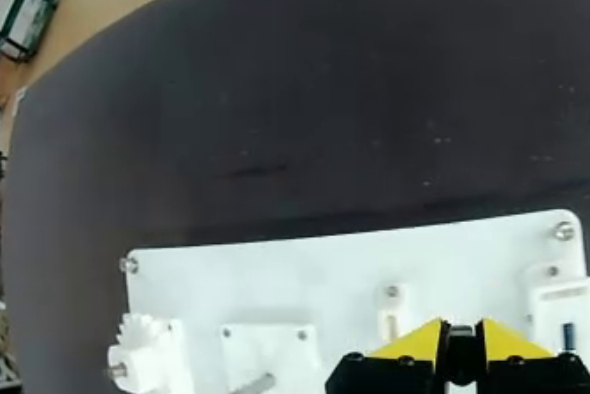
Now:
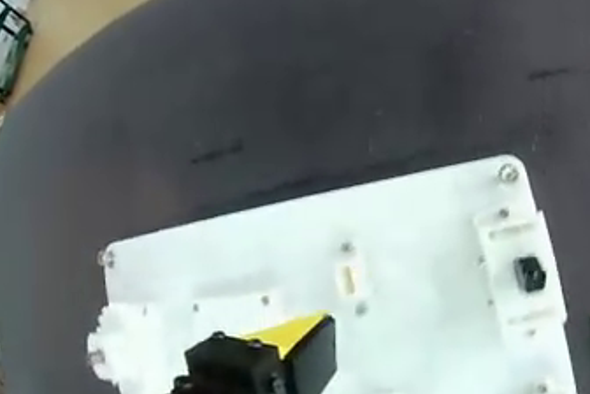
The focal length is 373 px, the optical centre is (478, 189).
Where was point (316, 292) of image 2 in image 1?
[357, 335]
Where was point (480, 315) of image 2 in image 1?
hidden
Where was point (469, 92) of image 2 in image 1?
[529, 135]
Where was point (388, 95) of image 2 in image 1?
[443, 131]
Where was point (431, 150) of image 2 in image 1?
[485, 195]
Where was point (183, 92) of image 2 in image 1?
[217, 97]
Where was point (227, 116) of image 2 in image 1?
[265, 132]
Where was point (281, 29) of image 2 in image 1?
[327, 40]
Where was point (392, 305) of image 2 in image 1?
hidden
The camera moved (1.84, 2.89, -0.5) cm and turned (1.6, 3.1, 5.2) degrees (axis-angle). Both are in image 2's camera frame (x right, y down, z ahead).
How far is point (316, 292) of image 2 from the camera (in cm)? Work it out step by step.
Match in image 1: (357, 335)
Lens distortion: too large to triangulate
Depth ≈ 16.9 cm
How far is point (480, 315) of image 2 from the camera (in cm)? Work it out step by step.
Match in image 1: hidden, so can't triangulate
Depth ≈ 17.2 cm
